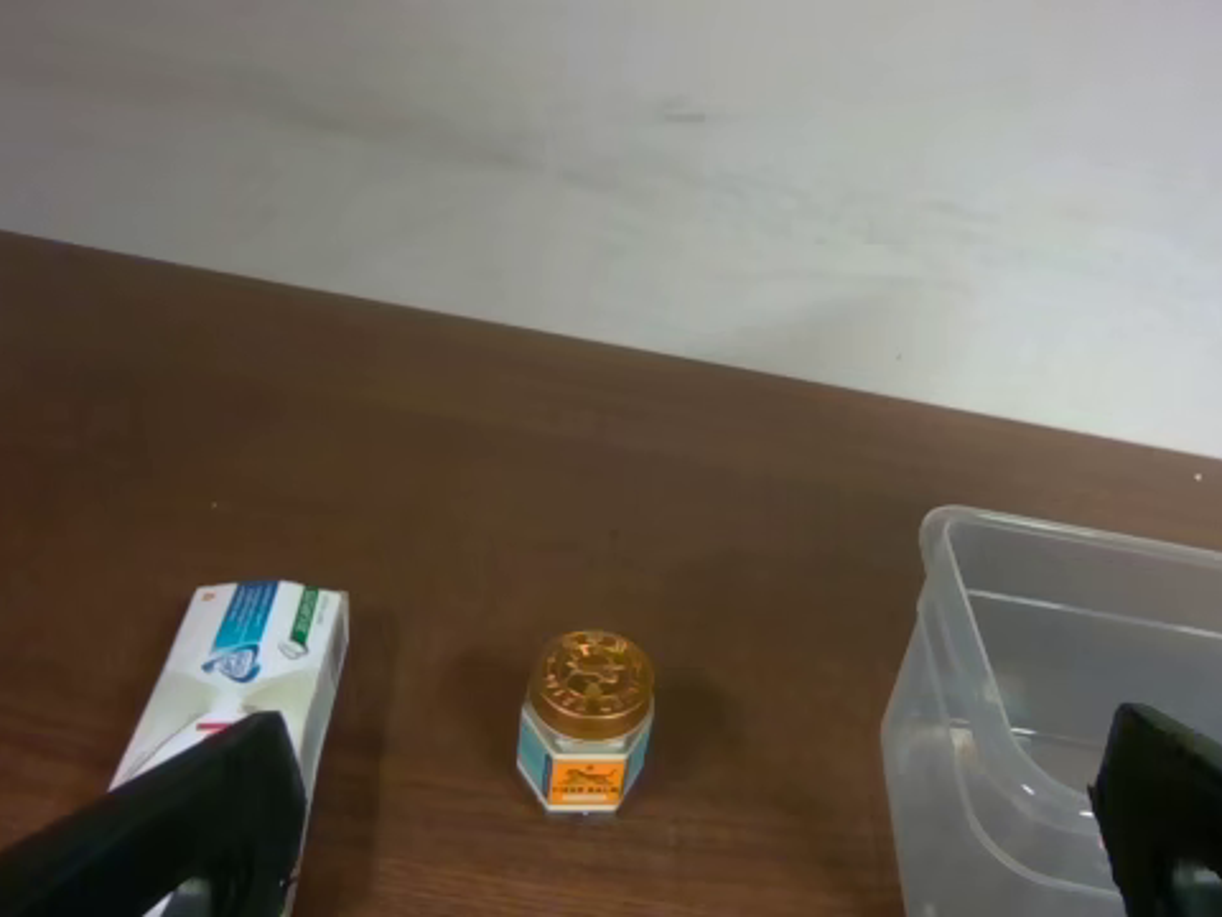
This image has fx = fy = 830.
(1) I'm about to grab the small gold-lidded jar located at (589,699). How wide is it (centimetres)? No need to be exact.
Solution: 4 centimetres.
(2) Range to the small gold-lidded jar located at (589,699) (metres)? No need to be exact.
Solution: 0.26 metres.
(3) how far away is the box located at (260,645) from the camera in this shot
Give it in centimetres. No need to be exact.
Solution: 27 centimetres.
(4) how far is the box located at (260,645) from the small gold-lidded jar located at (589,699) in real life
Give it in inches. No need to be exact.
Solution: 4 inches.
